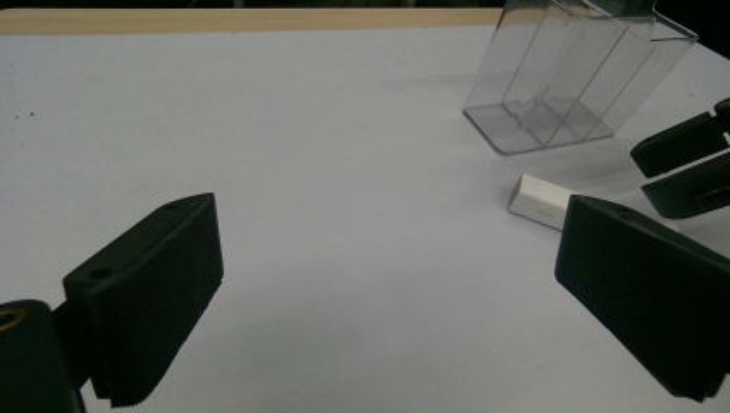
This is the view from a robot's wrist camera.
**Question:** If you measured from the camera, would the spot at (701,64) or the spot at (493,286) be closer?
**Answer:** I'd say the spot at (493,286).

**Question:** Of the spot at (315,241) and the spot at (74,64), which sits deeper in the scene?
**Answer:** Looks like the spot at (74,64).

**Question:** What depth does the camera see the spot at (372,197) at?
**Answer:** Its depth is about 23.1 centimetres.

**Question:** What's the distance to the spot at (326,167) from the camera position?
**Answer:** Estimated at 24.2 centimetres.

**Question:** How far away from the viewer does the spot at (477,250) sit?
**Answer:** Depth: 21.6 centimetres.

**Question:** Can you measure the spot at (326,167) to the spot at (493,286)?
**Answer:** Looks like 12.3 centimetres.

